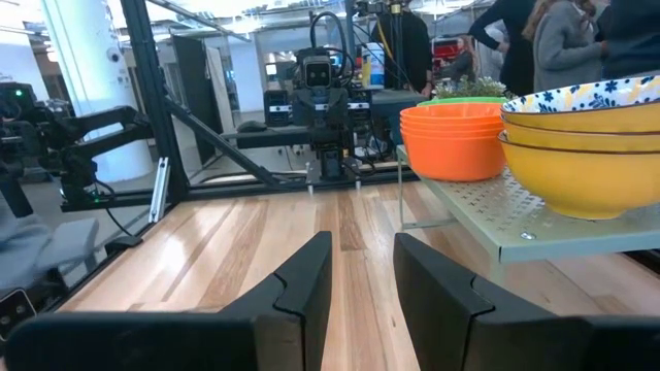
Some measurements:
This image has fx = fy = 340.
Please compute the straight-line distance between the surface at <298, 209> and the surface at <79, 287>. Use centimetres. ~36.6 cm.
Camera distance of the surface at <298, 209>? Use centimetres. ~66.8 cm.
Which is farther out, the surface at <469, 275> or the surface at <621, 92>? The surface at <621, 92>.
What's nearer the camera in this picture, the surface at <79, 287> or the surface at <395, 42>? The surface at <79, 287>.
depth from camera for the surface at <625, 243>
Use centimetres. ~20.7 cm.
